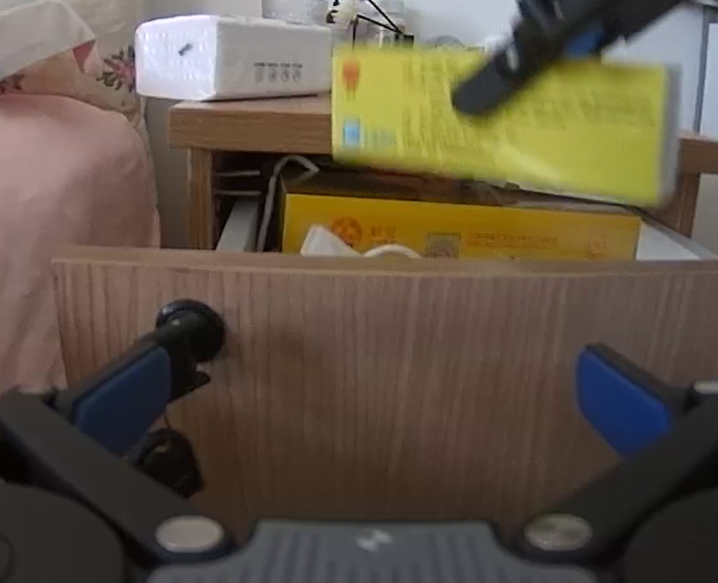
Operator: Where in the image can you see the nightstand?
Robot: (249, 123)
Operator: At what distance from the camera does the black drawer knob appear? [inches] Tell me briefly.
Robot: I'd estimate 7.7 inches.
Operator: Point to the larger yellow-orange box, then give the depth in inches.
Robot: (461, 229), 16.6 inches
